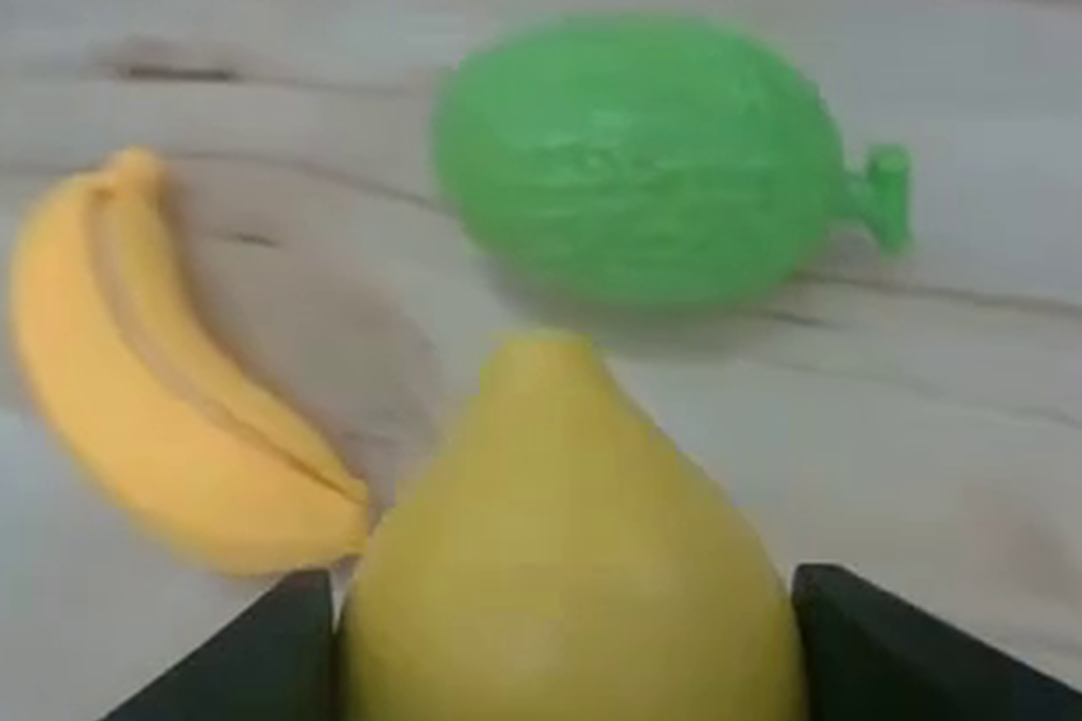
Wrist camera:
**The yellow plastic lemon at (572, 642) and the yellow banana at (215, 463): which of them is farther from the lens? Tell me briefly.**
That's the yellow banana.

